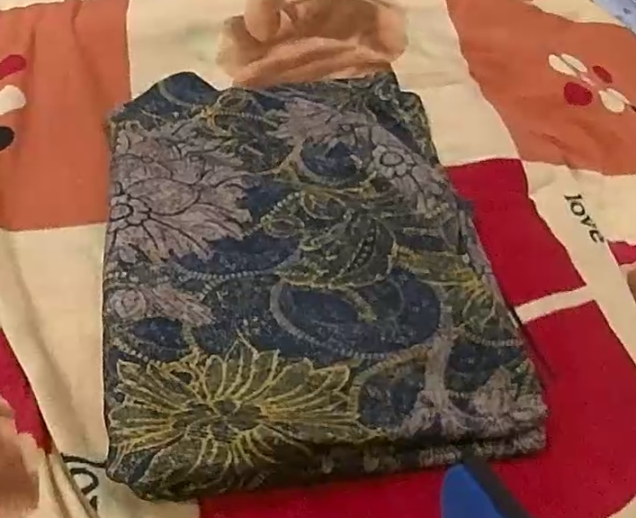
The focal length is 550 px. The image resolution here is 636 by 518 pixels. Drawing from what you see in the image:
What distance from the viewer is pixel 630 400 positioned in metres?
0.303

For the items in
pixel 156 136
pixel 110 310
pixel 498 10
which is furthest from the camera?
pixel 498 10

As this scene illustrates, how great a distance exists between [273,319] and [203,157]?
0.435 ft

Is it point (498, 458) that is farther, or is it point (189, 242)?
point (189, 242)

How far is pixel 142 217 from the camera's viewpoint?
302 millimetres

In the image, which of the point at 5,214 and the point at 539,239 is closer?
the point at 5,214

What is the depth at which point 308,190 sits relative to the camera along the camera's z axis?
332 mm

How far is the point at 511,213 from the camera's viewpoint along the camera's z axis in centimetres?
39.2

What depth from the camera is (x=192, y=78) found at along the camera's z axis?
39.3cm

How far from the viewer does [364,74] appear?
0.442 m

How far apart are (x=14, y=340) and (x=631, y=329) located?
0.410 meters

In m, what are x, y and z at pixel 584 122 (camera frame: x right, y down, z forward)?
(0.270, -0.137, 0.493)

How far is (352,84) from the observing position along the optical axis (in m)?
0.424

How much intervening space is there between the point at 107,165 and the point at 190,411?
0.696ft

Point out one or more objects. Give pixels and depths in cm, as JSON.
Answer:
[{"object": "dark garment", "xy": [308, 280], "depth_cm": 28.7}]

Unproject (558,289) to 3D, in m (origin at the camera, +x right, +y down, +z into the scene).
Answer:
(0.167, 0.018, 0.355)

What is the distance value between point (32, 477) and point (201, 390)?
0.095 metres

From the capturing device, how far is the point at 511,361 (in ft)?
0.891
